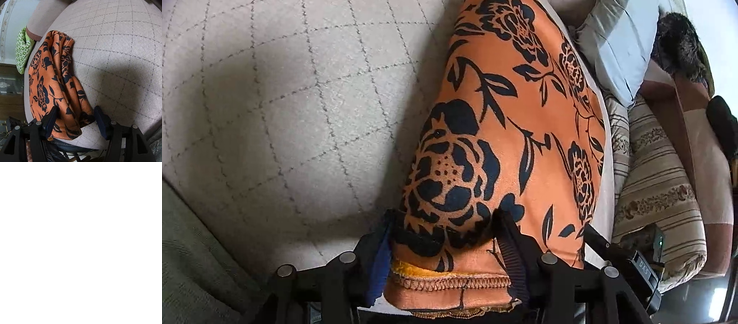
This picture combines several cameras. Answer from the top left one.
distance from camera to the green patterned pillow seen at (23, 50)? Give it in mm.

546

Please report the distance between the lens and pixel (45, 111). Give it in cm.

12.8

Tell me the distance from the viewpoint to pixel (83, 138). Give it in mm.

132

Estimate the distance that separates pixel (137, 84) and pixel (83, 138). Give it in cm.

14.6

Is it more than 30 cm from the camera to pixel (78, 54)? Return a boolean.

false

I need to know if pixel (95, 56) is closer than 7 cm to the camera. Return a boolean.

false

